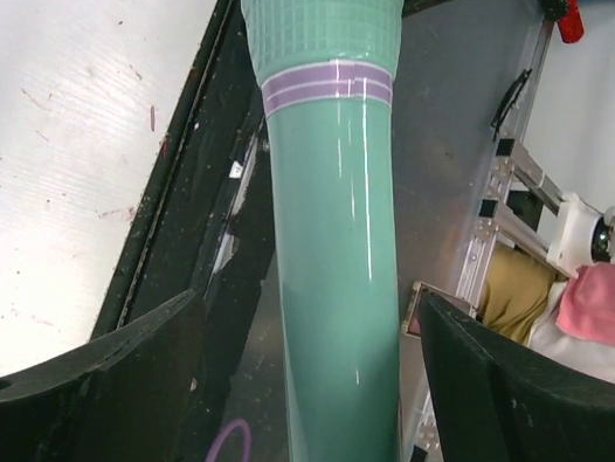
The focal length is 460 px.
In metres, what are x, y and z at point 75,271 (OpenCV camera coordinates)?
(-0.178, 0.032, 0.357)

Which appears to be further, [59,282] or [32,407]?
[59,282]

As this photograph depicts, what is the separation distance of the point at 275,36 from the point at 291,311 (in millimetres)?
69

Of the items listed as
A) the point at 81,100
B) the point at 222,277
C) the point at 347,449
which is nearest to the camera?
the point at 347,449

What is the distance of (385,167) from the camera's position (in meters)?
0.122

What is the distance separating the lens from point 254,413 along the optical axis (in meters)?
0.486

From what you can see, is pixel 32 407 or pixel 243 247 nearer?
pixel 32 407

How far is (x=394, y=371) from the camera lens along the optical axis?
0.401 feet

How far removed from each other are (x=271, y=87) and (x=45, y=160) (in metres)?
0.280

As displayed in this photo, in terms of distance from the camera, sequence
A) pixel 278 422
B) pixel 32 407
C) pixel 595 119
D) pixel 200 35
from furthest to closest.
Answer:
pixel 595 119 → pixel 278 422 → pixel 200 35 → pixel 32 407

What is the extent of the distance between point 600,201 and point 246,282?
6.841 feet

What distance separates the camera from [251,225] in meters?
0.455

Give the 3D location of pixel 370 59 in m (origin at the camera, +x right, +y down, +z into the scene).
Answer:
(0.016, -0.043, 0.115)

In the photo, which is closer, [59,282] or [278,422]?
[59,282]

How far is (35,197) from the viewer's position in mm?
334

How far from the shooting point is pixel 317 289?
0.376ft

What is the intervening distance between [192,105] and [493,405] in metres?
0.378

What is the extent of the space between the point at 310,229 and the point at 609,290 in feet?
3.786

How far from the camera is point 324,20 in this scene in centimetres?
11.1

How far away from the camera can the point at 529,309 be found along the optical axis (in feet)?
3.386

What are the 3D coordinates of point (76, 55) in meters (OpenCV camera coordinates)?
(-0.167, -0.127, 0.341)

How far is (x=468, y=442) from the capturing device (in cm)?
9.6

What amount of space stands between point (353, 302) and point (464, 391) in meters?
0.033
